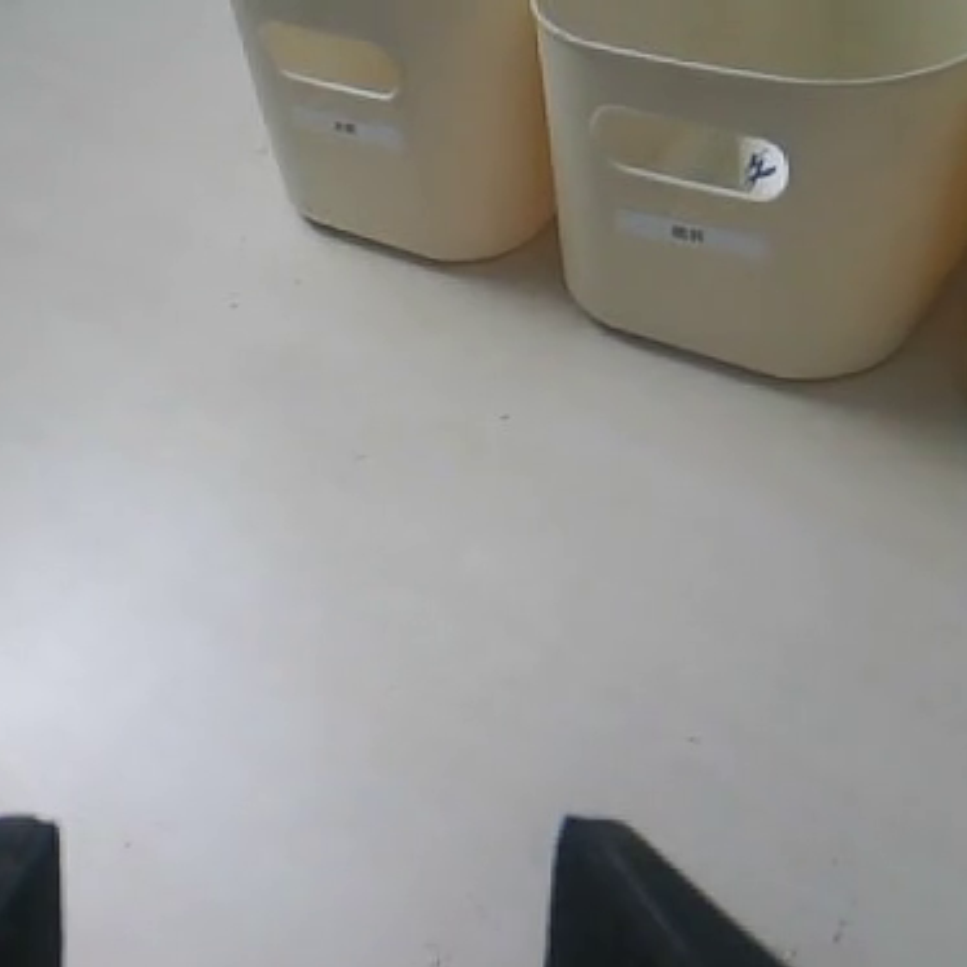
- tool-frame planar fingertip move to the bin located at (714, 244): right 16 cm; up 1 cm
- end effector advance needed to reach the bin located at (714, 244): 41 cm
